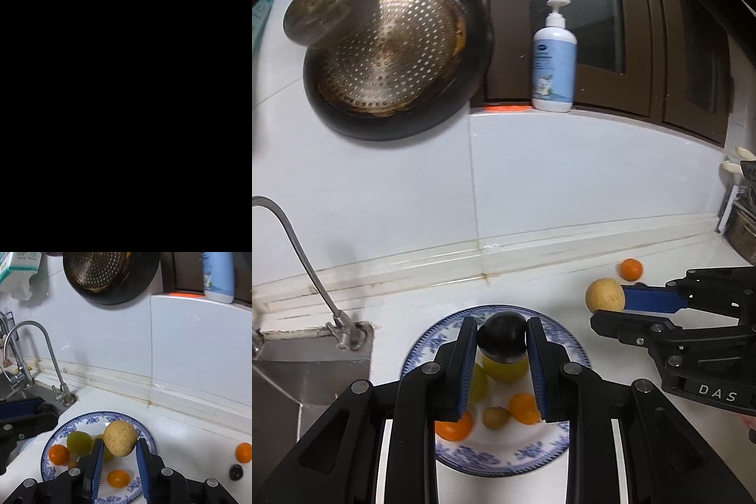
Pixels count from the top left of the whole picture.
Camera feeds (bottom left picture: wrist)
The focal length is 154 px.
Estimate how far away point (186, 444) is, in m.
0.272
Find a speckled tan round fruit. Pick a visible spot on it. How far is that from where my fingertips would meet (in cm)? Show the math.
Where the fingertips would meet: pixel (120, 443), depth: about 12.9 cm
Speckled tan round fruit: pixel (120, 438), depth: about 11.3 cm
Ahead = object depth - fingertip depth = 11.3 - 12.9 = -1.6 cm
Right of the fingertips: about 0.0 cm
Down from the fingertips: about -0.9 cm
Total distance = sqrt(ahead^2 + right^2 + down^2) = sqrt((-1.6)^2 + 0.0^2 + (-0.9)^2) = 1.8 cm
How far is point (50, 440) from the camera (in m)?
0.296
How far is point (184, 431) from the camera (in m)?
0.298
